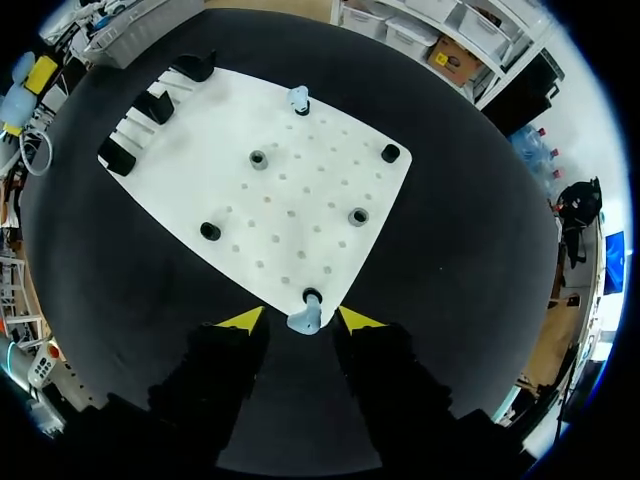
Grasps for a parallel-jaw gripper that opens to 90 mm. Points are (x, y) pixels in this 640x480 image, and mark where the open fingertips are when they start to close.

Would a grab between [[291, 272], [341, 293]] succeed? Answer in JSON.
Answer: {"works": false, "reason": "slips"}

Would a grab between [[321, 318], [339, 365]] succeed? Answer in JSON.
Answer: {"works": false, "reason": "finger_hits_object"}

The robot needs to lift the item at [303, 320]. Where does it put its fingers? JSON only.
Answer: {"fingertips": [[278, 292], [334, 316]]}

